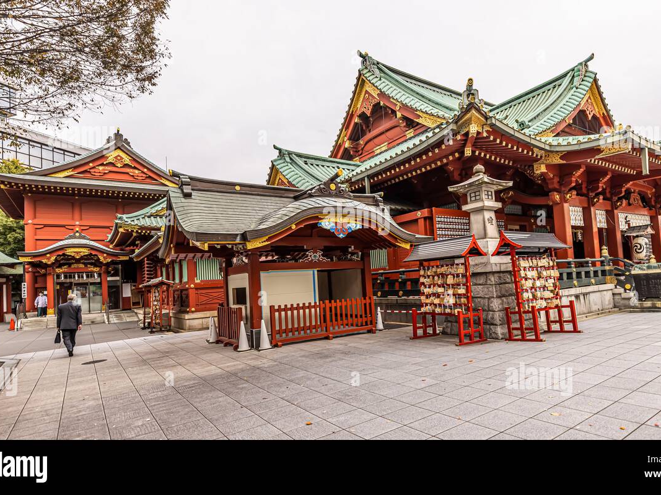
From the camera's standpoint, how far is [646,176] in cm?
1558

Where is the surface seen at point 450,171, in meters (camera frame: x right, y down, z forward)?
(4.00, -2.54, 12.40)

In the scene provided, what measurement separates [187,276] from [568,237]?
15006mm

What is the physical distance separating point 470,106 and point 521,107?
424 inches

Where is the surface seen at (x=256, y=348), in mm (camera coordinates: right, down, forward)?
(-1821, 2532, 9697)

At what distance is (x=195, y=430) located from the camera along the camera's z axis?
4.36 meters

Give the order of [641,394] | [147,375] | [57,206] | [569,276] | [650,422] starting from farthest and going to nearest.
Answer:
[57,206] → [569,276] → [147,375] → [641,394] → [650,422]

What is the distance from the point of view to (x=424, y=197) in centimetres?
1569

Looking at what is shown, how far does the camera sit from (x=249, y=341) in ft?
32.7

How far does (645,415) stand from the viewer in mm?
3685

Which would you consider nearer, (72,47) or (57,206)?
(72,47)

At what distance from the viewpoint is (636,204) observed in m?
17.6

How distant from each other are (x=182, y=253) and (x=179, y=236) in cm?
80

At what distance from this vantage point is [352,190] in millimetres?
16534

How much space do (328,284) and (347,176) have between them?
195 inches

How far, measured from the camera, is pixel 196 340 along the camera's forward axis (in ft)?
42.0

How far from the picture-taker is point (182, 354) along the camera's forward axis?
392 inches

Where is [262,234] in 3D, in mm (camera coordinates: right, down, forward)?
(-1494, -301, 8679)

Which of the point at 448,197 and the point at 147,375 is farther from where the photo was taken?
the point at 448,197

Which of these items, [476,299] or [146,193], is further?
[146,193]

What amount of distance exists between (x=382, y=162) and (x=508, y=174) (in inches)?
183

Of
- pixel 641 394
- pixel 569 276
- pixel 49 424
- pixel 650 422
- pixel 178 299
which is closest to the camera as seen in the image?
pixel 650 422

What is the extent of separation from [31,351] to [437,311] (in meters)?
12.9
